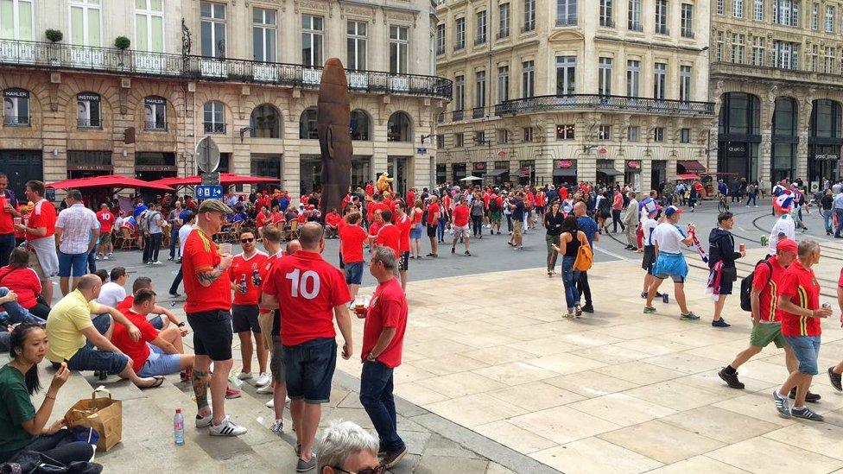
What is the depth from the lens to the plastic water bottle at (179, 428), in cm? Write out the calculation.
Edges: (178, 407), (179, 445)
Physical size across the view: about 32.4 cm
Apparent size = sqrt((179 - 178)^2 + (445 - 407)^2) = 38 px
Focal length: about 750 px
Depth = focal length * physical size / apparent size = 750 * 32.4 / 38 = 639.5 cm
